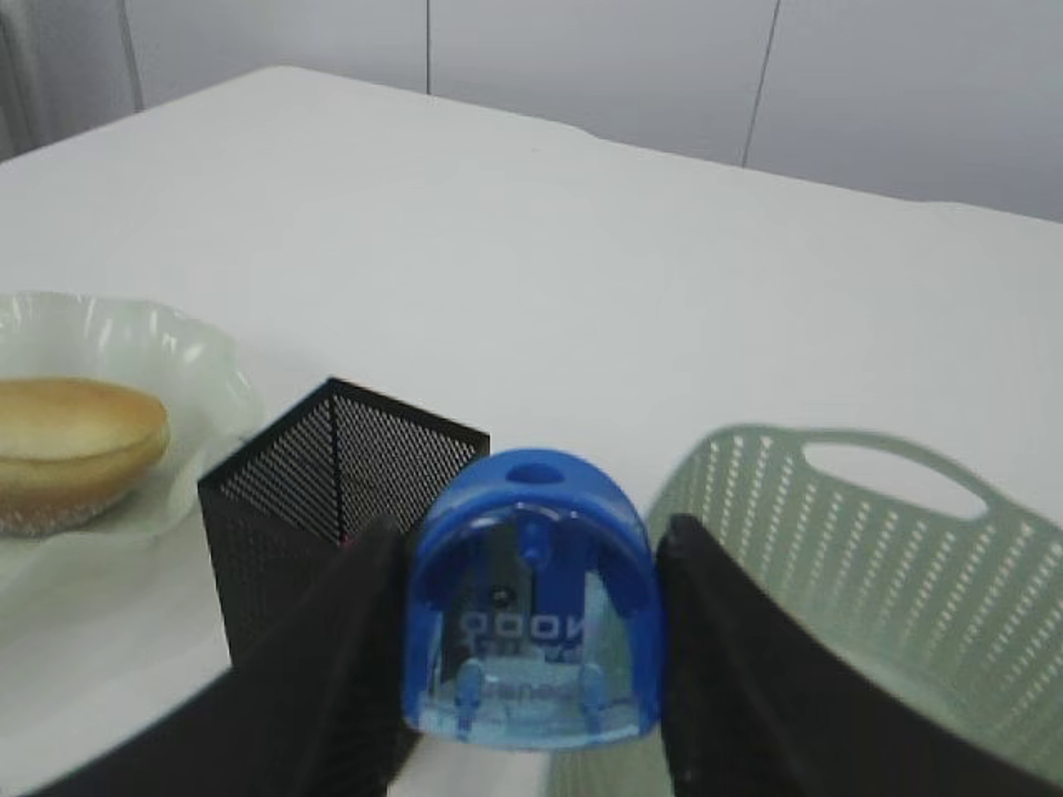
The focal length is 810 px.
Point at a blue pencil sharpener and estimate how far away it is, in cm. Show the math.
Position in the image: (532, 600)
Edges: (529, 750), (537, 449)
Size in the image = sqrt((537 - 529)^2 + (750 - 449)^2) = 301 px
Physical size: about 4.2 cm
Distance = focal length * physical size / size in the image = 810 * 4.2 / 301 = 11.3 cm
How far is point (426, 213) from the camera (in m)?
0.708
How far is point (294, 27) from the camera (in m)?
1.054
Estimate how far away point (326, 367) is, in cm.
50.6
